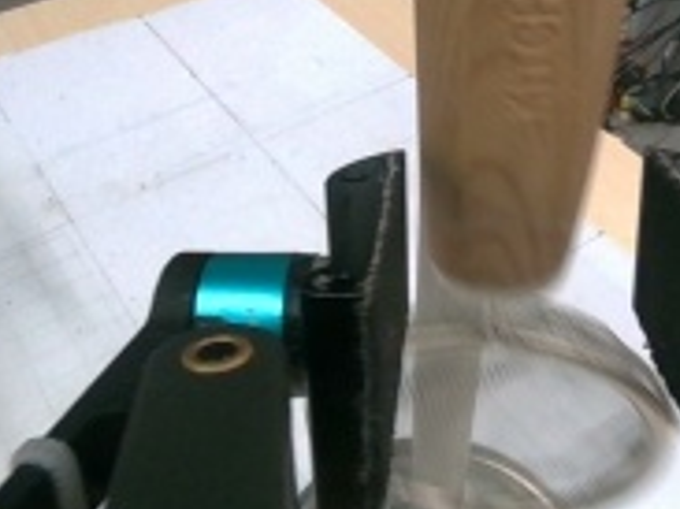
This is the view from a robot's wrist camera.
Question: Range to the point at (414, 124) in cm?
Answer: 56.0 cm

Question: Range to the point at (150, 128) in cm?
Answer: 57.0 cm

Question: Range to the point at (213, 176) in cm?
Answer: 53.5 cm

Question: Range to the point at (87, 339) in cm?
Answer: 45.3 cm

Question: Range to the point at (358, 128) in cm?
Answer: 56.2 cm

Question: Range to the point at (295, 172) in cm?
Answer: 53.3 cm

